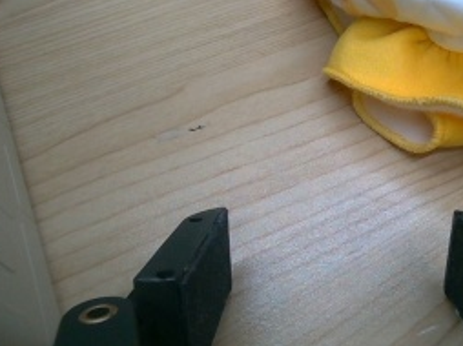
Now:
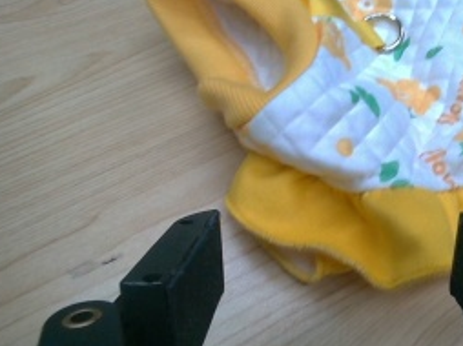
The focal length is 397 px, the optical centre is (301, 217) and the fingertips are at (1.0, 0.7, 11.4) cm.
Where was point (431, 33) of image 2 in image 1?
out of view
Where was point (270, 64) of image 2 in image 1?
out of view
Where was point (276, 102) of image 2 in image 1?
out of view
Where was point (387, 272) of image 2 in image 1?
out of view
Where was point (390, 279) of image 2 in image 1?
out of view
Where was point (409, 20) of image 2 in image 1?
out of view
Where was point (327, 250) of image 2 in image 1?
[455, 101]
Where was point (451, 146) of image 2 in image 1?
out of view
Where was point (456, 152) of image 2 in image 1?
out of view
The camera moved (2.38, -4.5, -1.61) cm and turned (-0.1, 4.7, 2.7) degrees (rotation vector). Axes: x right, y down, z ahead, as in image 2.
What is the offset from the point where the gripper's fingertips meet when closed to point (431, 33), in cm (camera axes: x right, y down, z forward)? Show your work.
Same point in image 1: out of view, so can't triangulate
Depth by eye ≈ 18.8 cm
Right of the camera = (x - centre x) × depth / focal length = (431 - 301) × 18.8 / 397 = 6.2 cm
Down from the camera = (y - centre y) × depth / focal length = (33 - 217) × 18.8 / 397 = -8.7 cm
From the fingertips = (right, down, depth) - fingertips = (6.2, -8.7, 18.8) - (1.0, 0.7, 11.4) = (5.2, -9.4, 7.4) cm
Between the fingers? no
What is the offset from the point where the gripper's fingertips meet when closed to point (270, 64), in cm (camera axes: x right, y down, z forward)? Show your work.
Same point in image 1: out of view, so can't triangulate
Depth by eye ≈ 17.7 cm
Right of the camera = (x - centre x) × depth / focal length = (270 - 301) × 17.7 / 397 = -1.4 cm
Down from the camera = (y - centre y) × depth / focal length = (64 - 217) × 17.7 / 397 = -6.8 cm
From the fingertips = (right, down, depth) - fingertips = (-1.4, -6.8, 17.7) - (1.0, 0.7, 11.4) = (-2.4, -7.5, 6.3) cm
Between the fingers? no
